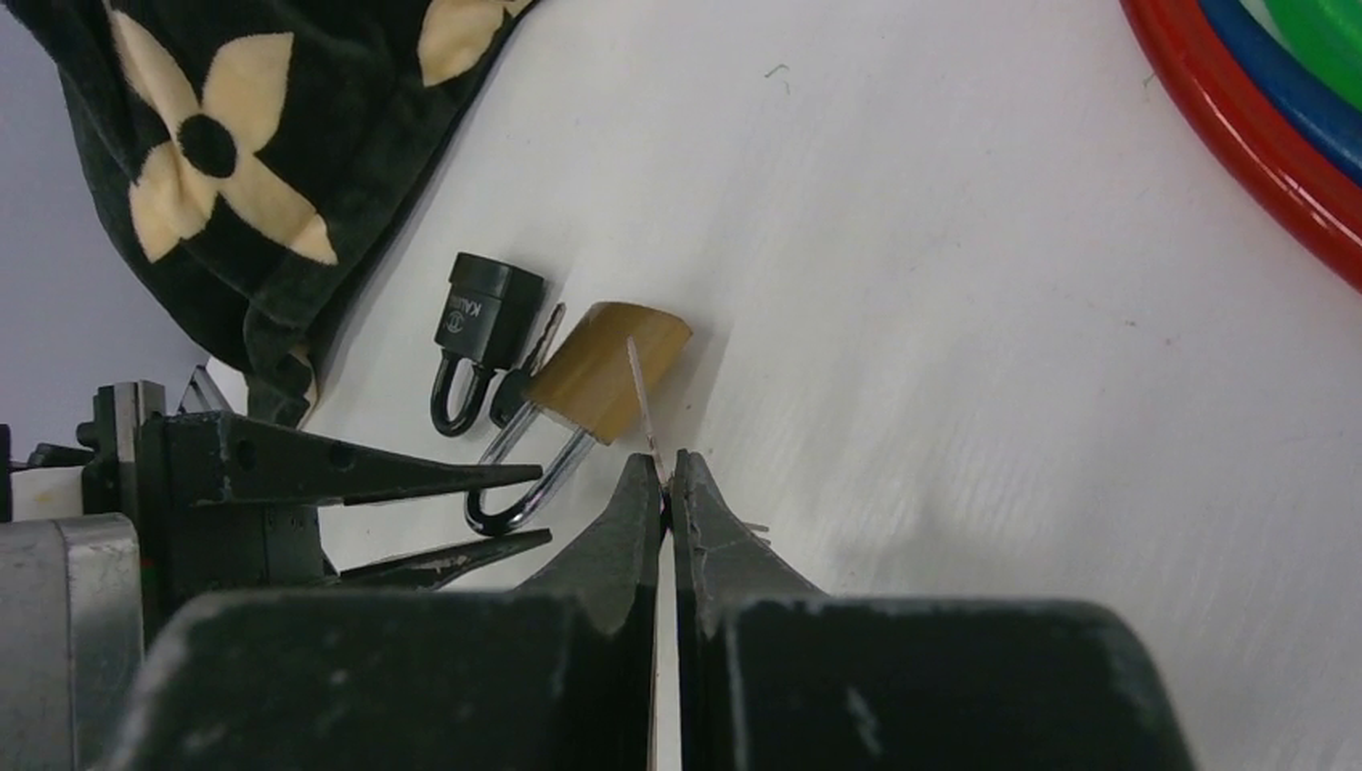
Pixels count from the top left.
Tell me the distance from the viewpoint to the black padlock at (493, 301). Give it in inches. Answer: Roughly 12.4 in.
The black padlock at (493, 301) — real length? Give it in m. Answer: Roughly 0.084 m.
